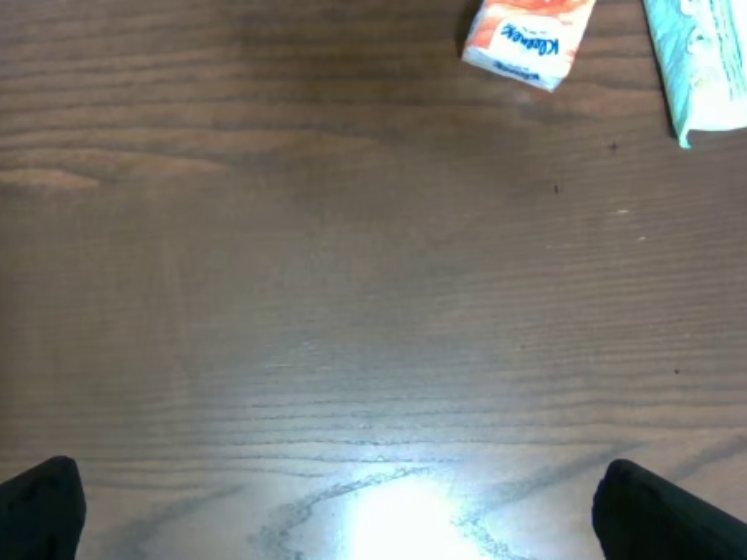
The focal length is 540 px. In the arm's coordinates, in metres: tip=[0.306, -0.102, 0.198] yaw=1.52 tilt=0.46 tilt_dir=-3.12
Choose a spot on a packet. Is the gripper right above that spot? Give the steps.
Packet: pixel (746, 80)
Where the gripper would land: (347, 360)
Offset right in the image ≈ 0.201 m
Offset up in the image ≈ 0.146 m
Image right, in the arm's axes = (cos(yaw), sin(yaw)) = (cos(1.52), sin(1.52)) = (0.051, 0.999)
Image up, in the arm's axes = (-sin(yaw), cos(yaw)) = (-0.999, 0.051)
Move = offset right × image right + offset up × image up = 0.201 × (0.051, 0.999) + 0.146 × (-0.999, 0.051) = (-0.136, 0.208) m
Goal = tip + move = (0.306, -0.102) + (-0.136, 0.208) = (0.170, 0.106) m
Distance to move = √((-0.136)² + 0.208²) = 0.249 m
Lined up (within 0.02 m)? 0.249 ≥ 0.02, so no
